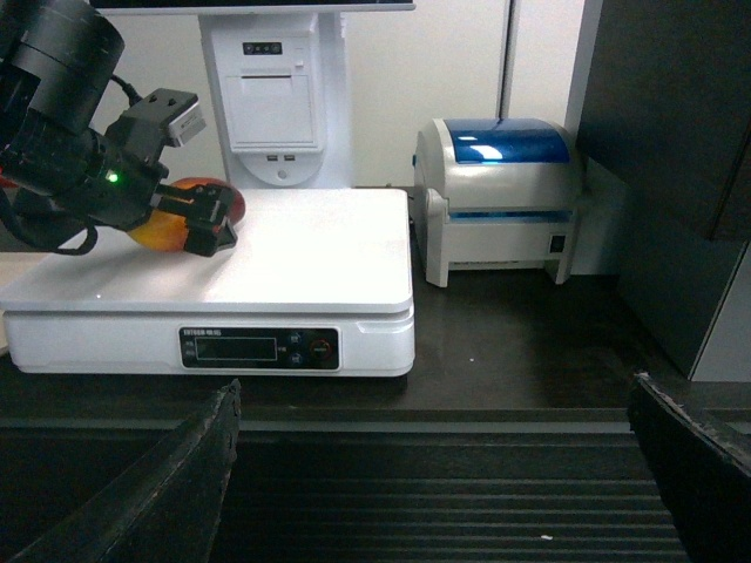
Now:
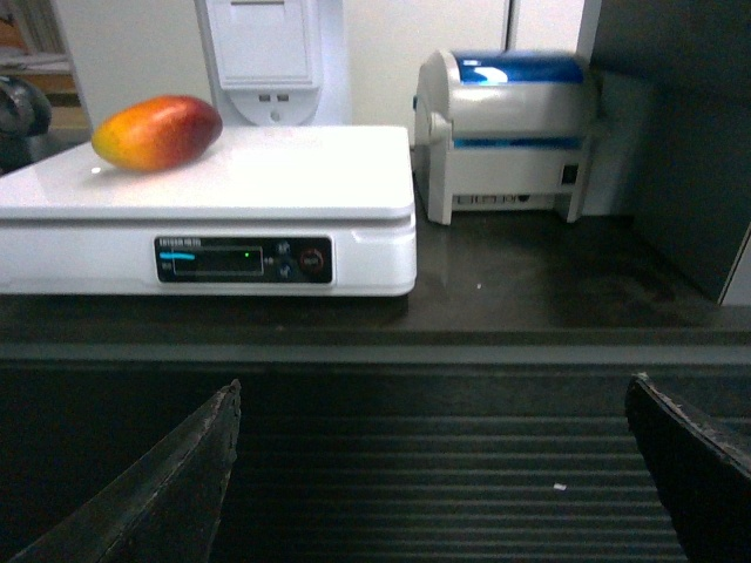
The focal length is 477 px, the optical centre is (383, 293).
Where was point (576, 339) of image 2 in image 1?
[559, 416]
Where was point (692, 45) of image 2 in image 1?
[660, 162]
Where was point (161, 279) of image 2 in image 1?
[185, 364]
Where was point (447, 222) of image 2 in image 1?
[444, 285]
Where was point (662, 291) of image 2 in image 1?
[639, 364]
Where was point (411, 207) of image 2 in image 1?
[409, 300]
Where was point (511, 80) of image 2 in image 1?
[503, 158]
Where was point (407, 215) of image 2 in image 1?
[406, 309]
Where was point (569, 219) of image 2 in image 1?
[558, 282]
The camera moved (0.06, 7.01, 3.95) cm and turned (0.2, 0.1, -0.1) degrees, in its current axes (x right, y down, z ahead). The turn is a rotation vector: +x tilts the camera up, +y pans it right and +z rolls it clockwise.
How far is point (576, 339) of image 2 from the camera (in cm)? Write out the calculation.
In image 1: (559, 416)
Lens distortion: small
With the camera's turn undone = (559, 416) rotated by (-0.2, -0.1, 0.1) degrees = (558, 418)
Shift in y = 418 - 339 = 79 px
Pixels from centre = 418 - 293 = 125 px
Depth = (focal length * move down - pixels from centre * move ahead) / shift = (477 * 7.01 - 125 * 3.95) / 79 = (3343.77 - 493.75) / 79 = 2850.02 / 79 = 36.1 cm
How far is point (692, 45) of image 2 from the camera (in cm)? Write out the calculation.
In image 1: (660, 162)
Lens distortion: small
With the camera's turn undone = (660, 162) rotated by (-0.2, -0.1, 0.1) degrees = (659, 164)
Shift in y = 164 - 45 = 119 px
Pixels from centre = 164 - 293 = -129 px
Depth = (focal length * move down - pixels from centre * move ahead) / shift = (477 * 7.01 - (-129) * 3.95) / 119 = (3343.77 - (-509.55)) / 119 = 3853.32 / 119 = 32.4 cm
